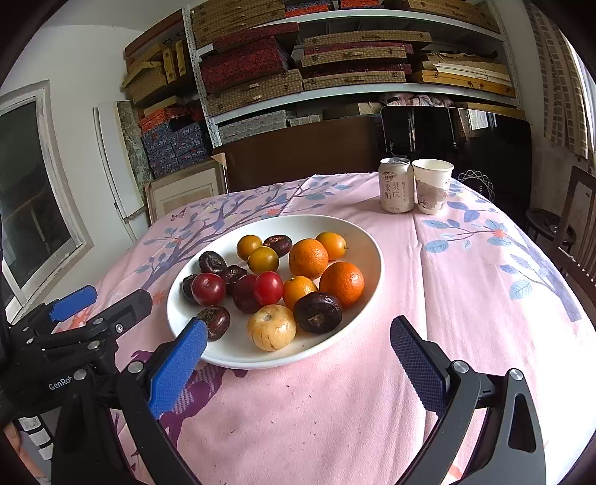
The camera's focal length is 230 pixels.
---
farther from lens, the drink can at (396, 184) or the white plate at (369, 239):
The drink can
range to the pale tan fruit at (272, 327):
7.0 in
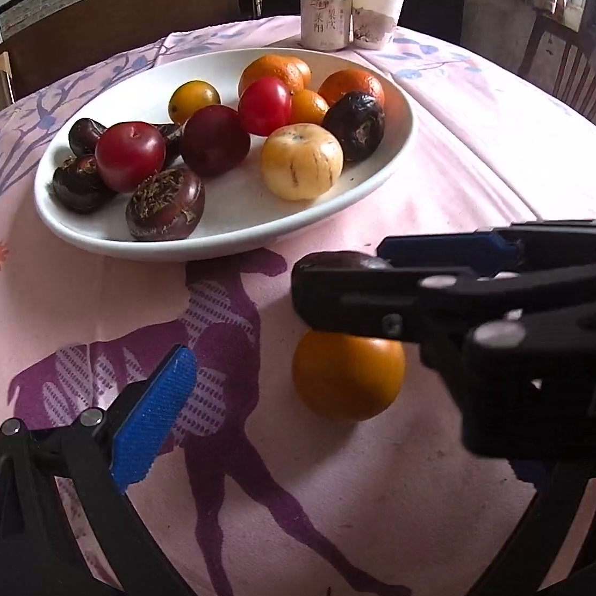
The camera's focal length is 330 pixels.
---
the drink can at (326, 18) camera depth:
13.0 in
